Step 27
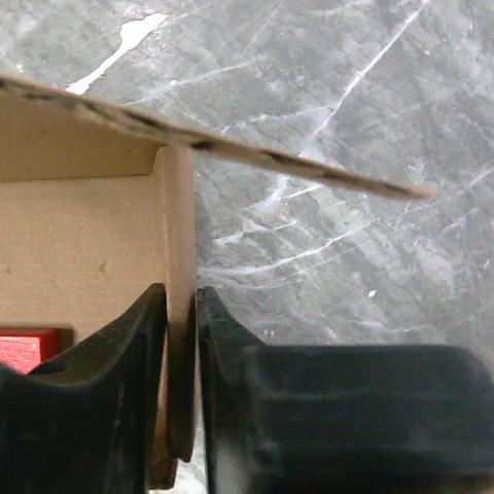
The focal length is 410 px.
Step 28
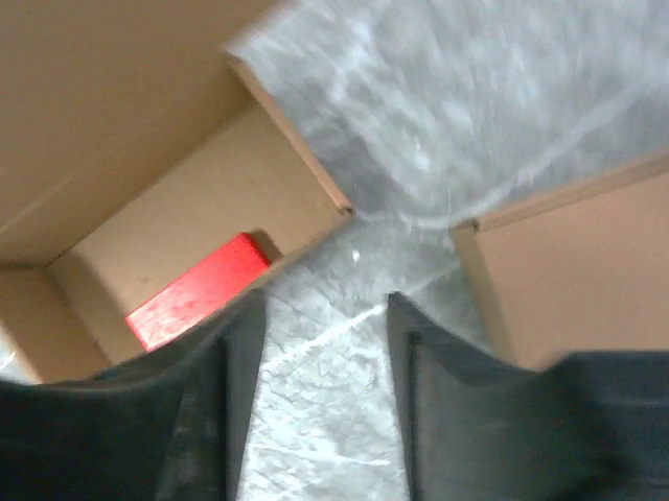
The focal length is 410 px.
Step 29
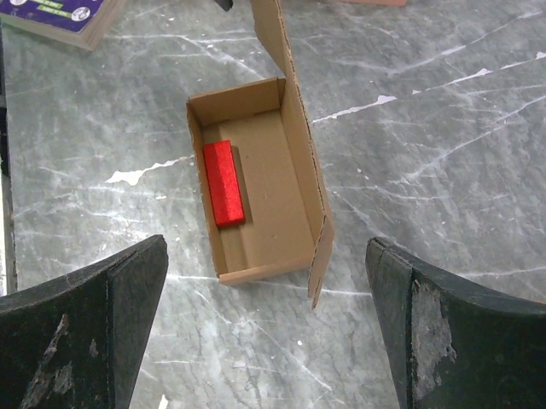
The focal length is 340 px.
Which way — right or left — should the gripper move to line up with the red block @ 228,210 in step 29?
left
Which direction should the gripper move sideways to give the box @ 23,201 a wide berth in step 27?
right
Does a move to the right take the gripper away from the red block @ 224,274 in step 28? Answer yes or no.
Yes.
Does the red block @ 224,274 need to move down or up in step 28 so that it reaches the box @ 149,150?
up
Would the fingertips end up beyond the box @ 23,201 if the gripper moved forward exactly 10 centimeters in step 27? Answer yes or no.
Yes.
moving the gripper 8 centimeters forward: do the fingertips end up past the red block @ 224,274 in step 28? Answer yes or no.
Yes.
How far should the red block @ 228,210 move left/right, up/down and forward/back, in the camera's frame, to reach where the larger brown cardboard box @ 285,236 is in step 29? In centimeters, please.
5.5 right; 2.5 down; 0.6 forward
